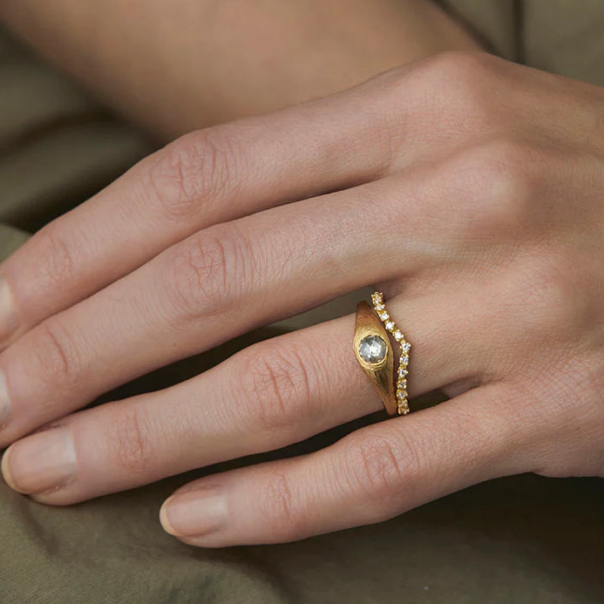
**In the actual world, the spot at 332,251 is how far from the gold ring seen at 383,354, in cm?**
Straight line: 1.8 cm.

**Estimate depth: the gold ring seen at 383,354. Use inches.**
About 8.4 in from the camera.

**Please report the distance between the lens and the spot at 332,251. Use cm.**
Estimated at 21.6 cm.

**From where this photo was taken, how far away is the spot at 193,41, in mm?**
It's about 258 mm away.

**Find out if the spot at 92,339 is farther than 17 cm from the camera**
Yes

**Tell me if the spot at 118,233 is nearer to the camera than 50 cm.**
Yes

